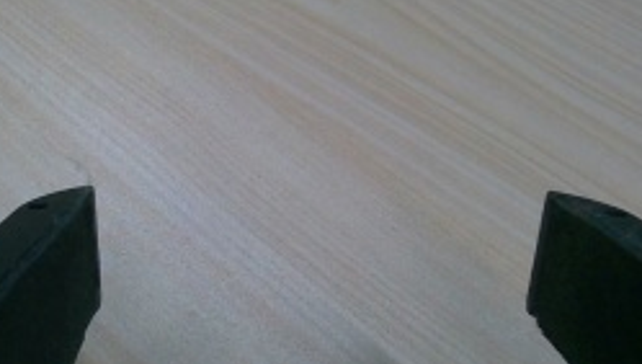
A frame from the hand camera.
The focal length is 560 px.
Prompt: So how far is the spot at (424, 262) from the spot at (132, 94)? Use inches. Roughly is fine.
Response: Roughly 3 in

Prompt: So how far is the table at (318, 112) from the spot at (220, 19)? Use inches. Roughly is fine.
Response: Roughly 2 in

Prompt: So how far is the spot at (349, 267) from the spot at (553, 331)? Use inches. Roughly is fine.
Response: Roughly 2 in

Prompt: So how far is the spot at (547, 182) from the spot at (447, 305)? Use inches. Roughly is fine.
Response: Roughly 2 in

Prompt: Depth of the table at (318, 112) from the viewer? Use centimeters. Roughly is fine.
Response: Roughly 16 cm

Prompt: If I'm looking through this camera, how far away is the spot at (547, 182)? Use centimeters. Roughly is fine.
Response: Roughly 17 cm

